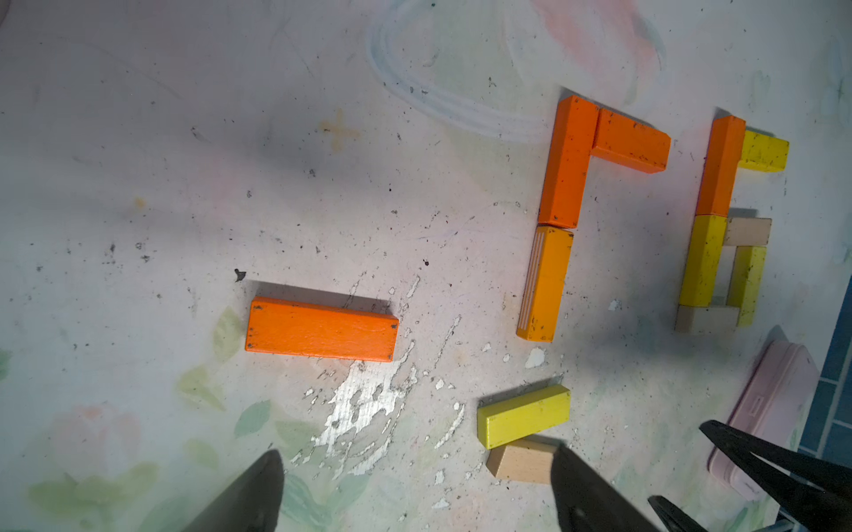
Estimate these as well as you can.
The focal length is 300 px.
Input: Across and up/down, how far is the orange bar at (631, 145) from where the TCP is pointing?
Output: right: 7.0in, up: 2.9in
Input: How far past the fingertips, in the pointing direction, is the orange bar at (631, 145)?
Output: about 8.2in
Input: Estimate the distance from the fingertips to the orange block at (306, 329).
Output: about 4.4in
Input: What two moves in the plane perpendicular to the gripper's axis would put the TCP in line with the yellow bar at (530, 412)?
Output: right: 3.8in, down: 4.7in
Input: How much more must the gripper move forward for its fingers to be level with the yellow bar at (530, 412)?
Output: about 4.7in
